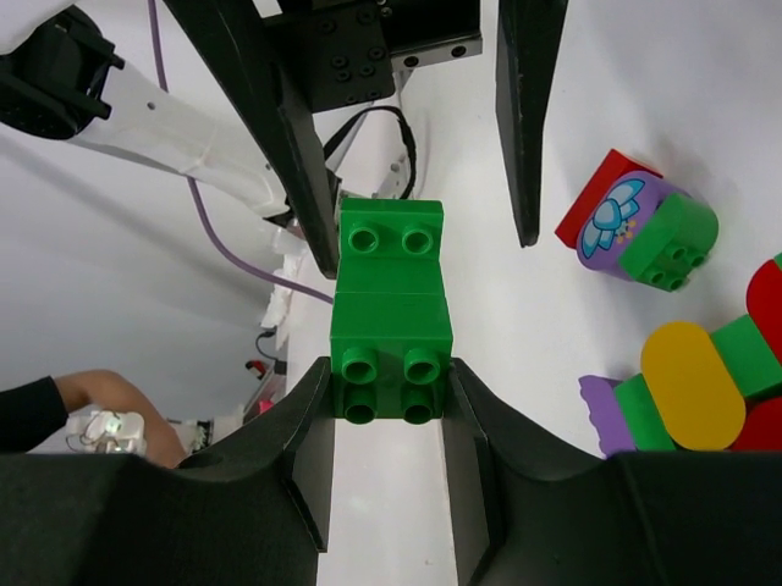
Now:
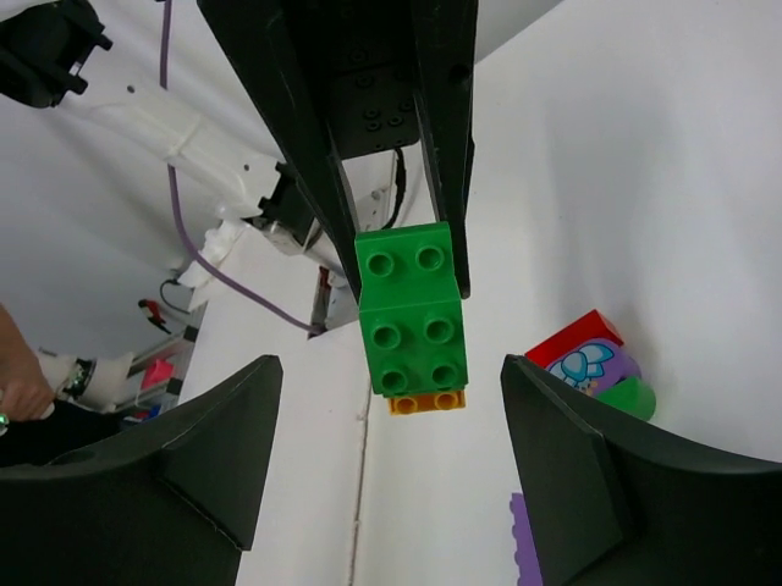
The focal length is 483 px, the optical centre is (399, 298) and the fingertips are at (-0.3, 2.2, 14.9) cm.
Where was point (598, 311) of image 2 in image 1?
[616, 150]
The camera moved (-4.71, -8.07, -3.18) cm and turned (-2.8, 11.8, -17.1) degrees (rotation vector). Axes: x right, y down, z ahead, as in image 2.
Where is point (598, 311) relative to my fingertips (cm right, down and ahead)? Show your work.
Match in image 1: (616, 150)
Lens distortion: small
Without the rotation = (616, 150) rotated by (2.8, -11.8, 17.1) degrees = (543, 188)
Disparity in y = 188 - 311 = -123 px
Pixels from centre = 188 - 298 = -110 px
Depth = (focal length * move down - pixels from centre * move ahead) / disparity = (483 * (-8.07) - (-110) * (-3.18)) / (-123) = (-3897.81 - 349.8) / (-123) = -4247.61 / (-123) = 34.5 cm
Right of the camera = (x - centre x) * depth / focal length = (598 - 399) * 34.5 / 483 = 14.2 cm
Down from the camera = (y - centre y) * depth / focal length = (311 - 298) * 34.5 / 483 = 0.9 cm
Offset = (right, down, depth) - fingertips = (14.2, 0.9, 34.5) - (-0.3, 2.2, 14.9) = (14.5, -1.3, 19.6) cm
Between the fingers? no
